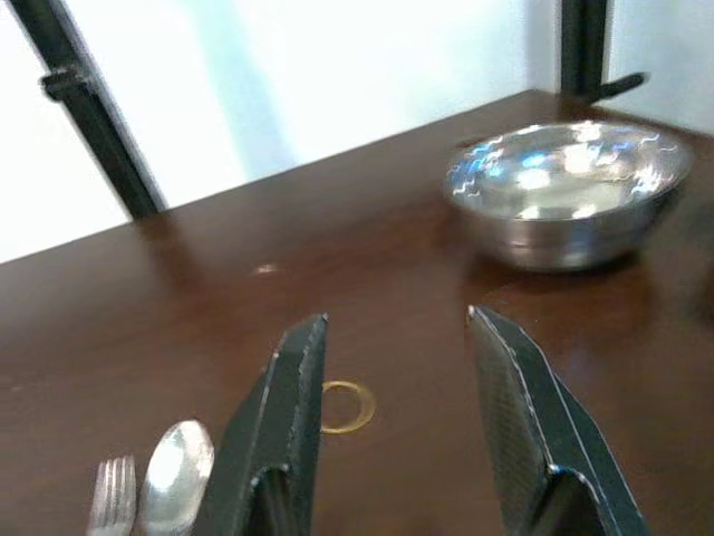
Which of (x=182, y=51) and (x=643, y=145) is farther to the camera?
(x=182, y=51)

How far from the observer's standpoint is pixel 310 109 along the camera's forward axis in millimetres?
765

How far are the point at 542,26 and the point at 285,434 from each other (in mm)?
973

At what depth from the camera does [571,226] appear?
0.277 meters

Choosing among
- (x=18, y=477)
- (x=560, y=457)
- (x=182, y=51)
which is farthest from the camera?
(x=182, y=51)

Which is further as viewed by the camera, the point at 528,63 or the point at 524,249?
the point at 528,63

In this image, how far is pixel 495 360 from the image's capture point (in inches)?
3.52

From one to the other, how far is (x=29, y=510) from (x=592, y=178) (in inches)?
16.86

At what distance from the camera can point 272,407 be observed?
7.4cm

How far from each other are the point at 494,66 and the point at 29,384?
33.45 inches

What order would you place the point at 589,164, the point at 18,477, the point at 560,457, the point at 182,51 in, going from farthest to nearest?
the point at 182,51 → the point at 589,164 → the point at 18,477 → the point at 560,457

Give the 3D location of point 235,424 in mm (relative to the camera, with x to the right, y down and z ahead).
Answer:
(-20, 25, 73)

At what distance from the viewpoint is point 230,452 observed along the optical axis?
0.224 feet

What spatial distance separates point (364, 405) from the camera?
0.259 meters

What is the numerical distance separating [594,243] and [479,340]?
222 mm

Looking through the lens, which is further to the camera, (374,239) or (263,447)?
(374,239)

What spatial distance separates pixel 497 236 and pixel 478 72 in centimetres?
64.4

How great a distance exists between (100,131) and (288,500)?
2.378 ft

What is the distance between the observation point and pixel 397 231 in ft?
1.414

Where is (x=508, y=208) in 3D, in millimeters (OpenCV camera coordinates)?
(118, -47, 363)

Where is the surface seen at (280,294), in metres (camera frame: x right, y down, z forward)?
(-0.068, 0.023, 0.387)

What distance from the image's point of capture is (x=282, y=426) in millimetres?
70

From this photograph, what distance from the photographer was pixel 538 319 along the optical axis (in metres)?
0.287
